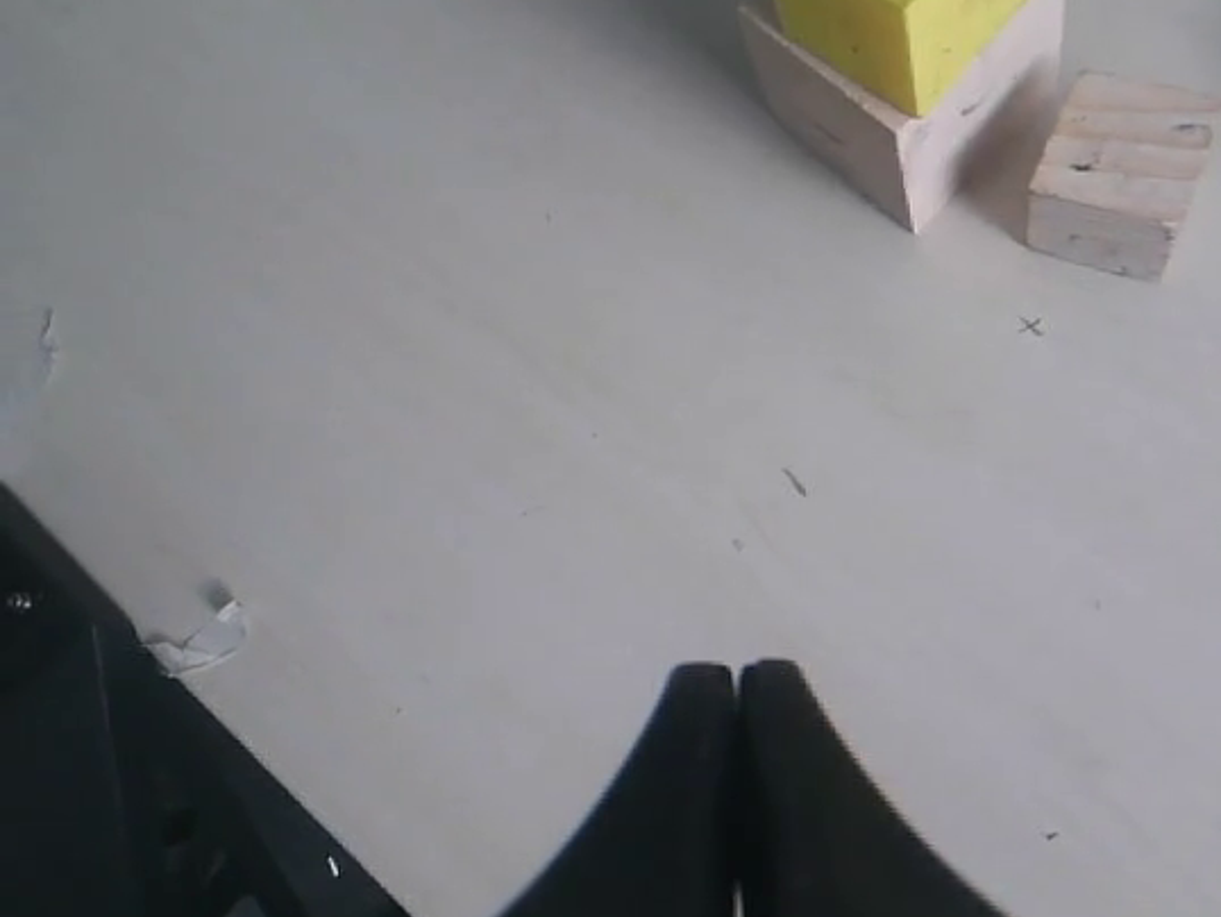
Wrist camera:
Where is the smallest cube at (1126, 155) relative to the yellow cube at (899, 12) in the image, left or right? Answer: right
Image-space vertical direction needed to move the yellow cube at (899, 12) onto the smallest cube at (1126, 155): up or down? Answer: down
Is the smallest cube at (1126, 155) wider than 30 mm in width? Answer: yep
